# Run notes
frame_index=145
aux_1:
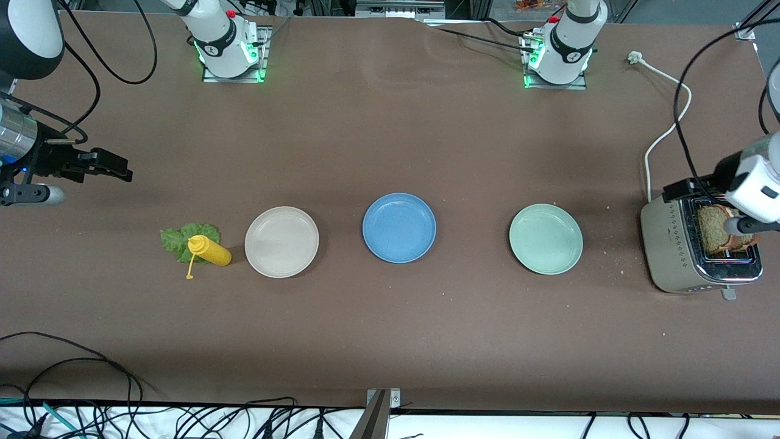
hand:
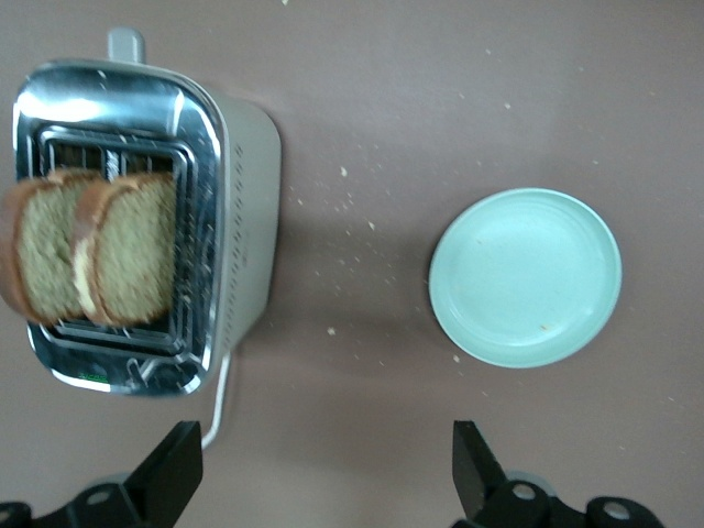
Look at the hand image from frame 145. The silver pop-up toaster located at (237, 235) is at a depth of 33.4 cm.
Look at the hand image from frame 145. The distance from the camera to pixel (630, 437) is 51.2 cm.
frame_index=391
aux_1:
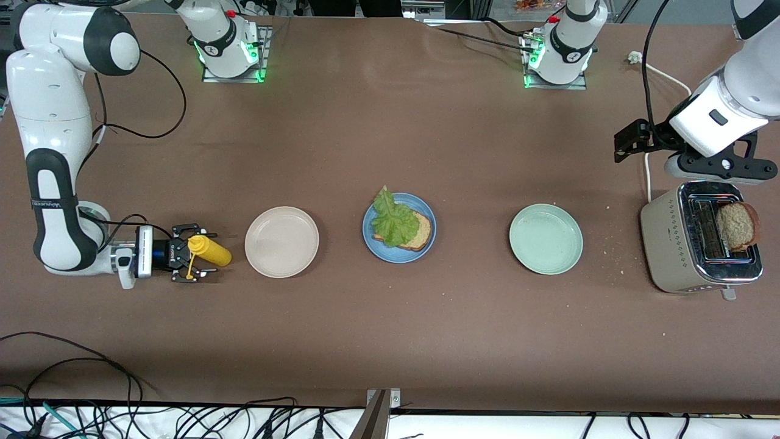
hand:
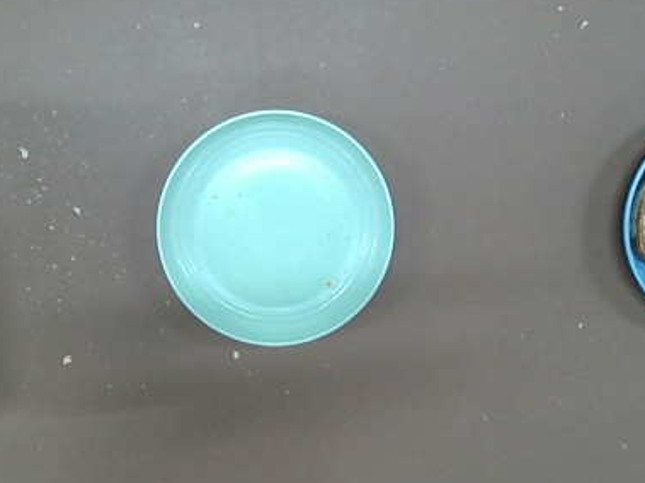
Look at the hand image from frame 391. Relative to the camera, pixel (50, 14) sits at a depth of 53.1 cm.
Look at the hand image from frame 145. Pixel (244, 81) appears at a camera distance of 44.3 cm.
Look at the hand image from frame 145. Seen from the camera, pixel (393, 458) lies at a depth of 54.2 cm.
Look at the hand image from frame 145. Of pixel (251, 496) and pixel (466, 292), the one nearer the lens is pixel (466, 292).
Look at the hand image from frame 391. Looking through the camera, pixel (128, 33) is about 53.9 cm away.
